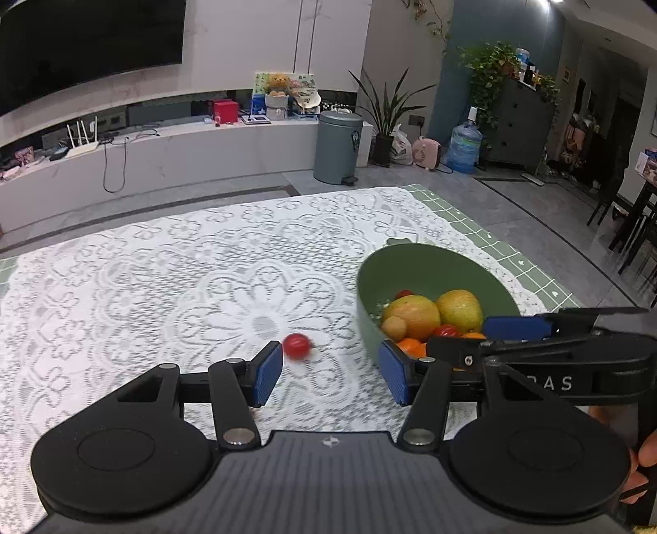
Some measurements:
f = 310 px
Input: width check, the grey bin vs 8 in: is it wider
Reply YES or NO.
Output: YES
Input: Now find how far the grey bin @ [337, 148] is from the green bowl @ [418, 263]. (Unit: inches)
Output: 55.1 in
